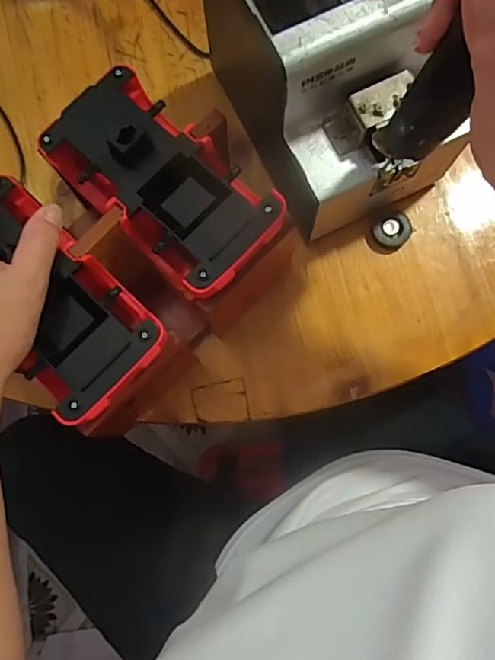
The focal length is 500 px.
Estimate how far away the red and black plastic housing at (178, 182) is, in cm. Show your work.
Opposite edges: (80, 93), (254, 257)
Real size: about 14.9 cm
Size in pixels = sqrt((254 - 80)^2 + (257 - 93)^2) = 239 px
Depth = focal length * real size / size in pixels = 500 * 14.9 / 239 = 31.2 cm
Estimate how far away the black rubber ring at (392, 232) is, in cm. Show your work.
Opposite edges: (407, 216), (378, 246)
Real size: about 3.3 cm
Size in pixels = sqrt((407 - 378)^2 + (246 - 216)^2) = 42 px
Depth = focal length * real size / size in pixels = 500 * 3.3 / 42 = 39.3 cm
